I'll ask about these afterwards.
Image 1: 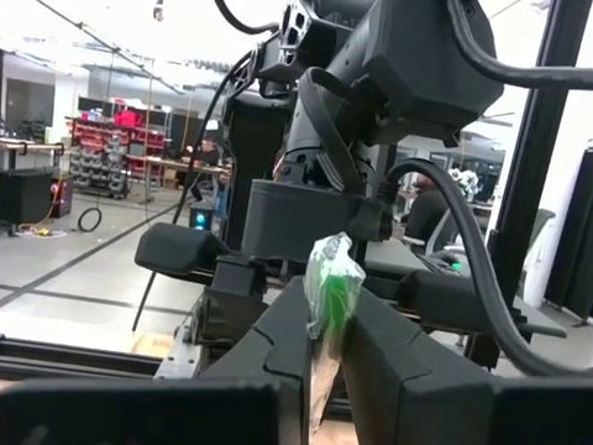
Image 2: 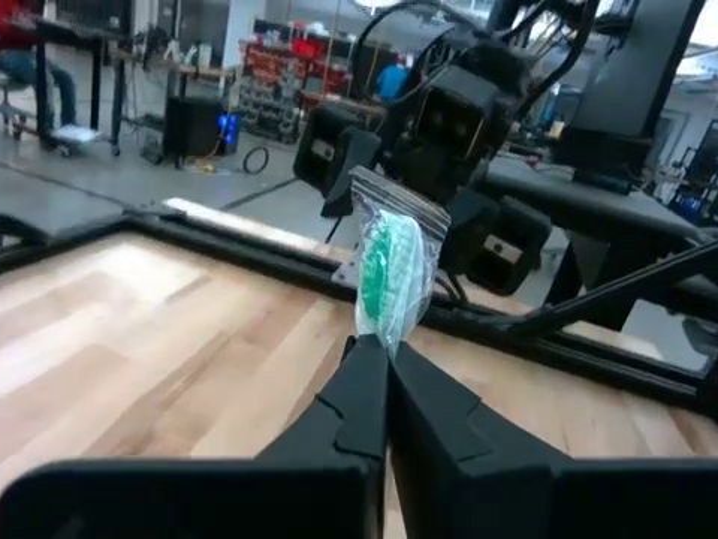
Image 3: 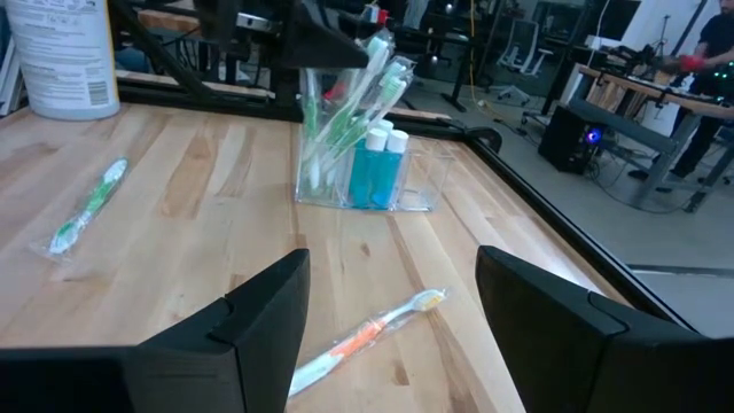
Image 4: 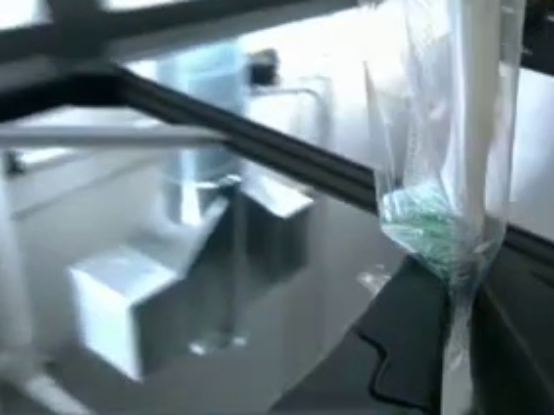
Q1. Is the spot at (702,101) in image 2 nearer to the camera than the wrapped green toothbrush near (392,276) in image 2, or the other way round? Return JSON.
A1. {"result": "wrapped green toothbrush near (392,276) in image 2"}

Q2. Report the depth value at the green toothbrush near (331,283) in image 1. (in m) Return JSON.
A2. {"result_m": 0.09}

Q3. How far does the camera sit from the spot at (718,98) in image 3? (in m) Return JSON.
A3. {"result_m": 2.63}

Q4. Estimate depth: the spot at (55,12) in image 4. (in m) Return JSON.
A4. {"result_m": 1.54}

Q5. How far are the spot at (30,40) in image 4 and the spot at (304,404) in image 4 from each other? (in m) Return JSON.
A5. {"result_m": 1.53}

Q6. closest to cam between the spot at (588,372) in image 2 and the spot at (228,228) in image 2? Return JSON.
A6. {"result": "spot at (588,372) in image 2"}

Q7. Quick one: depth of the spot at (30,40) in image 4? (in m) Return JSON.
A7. {"result_m": 1.46}

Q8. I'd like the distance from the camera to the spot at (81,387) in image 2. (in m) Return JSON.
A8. {"result_m": 0.34}

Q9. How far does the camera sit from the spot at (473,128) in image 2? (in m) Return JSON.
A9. {"result_m": 0.32}

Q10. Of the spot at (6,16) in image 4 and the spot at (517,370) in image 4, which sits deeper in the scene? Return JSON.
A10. {"result": "spot at (6,16) in image 4"}

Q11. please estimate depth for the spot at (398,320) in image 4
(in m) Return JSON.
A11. {"result_m": 0.08}

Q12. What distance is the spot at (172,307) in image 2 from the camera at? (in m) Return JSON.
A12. {"result_m": 0.47}

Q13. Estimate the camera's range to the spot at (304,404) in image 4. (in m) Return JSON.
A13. {"result_m": 0.06}

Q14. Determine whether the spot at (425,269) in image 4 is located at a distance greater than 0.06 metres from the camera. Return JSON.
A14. {"result": true}

